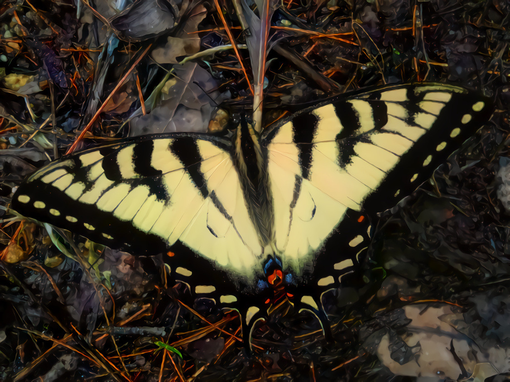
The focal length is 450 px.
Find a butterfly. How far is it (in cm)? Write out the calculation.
Position in the image: (261, 194)
Endpoints: (18, 212), (489, 116)
Size in the image = √((489 - 18)² + (212 - 116)²) = 481 px
Physical size ≈ 8.9 cm
Depth = focal length · physical size / size in the image = 450 · 8.9 / 481 = 8.3 cm
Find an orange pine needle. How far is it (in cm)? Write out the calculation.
Position in the image: (106, 102)
Endpoints: (67, 154), (150, 44)
Size in the image = √((150 - 67)² + (154 - 44)²) = 138 px
Physical size ≈ 2.9 cm
Depth = focal length · physical size / size in the image = 450 · 2.9 / 138 = 9.5 cm
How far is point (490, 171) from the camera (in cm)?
9.1
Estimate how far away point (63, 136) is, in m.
0.097
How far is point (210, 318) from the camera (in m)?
0.096
